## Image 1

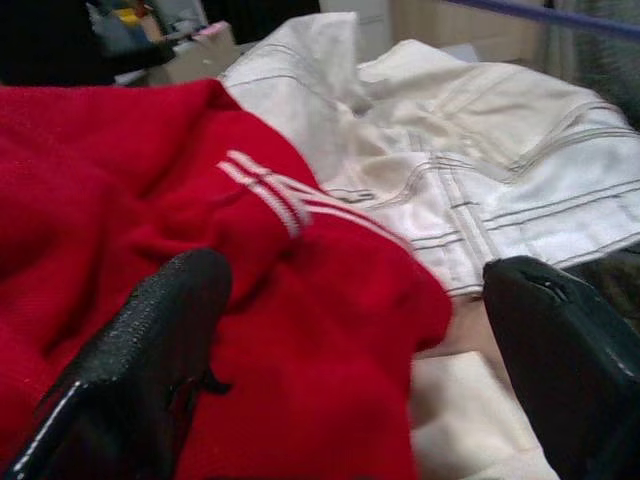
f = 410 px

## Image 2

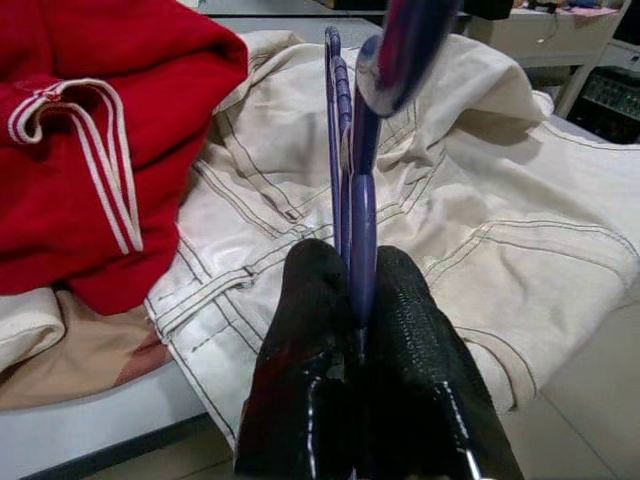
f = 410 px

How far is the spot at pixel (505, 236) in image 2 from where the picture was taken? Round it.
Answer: approx. 27 cm
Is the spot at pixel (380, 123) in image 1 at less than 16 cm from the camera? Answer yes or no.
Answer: no
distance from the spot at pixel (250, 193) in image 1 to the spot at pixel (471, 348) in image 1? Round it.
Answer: approx. 11 cm
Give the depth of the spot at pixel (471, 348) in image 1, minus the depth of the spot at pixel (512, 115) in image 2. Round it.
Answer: -17 cm
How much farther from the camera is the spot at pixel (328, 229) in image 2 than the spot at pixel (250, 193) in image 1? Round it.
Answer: 9 cm
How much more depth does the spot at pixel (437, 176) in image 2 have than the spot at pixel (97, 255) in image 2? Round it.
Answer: approx. 11 cm
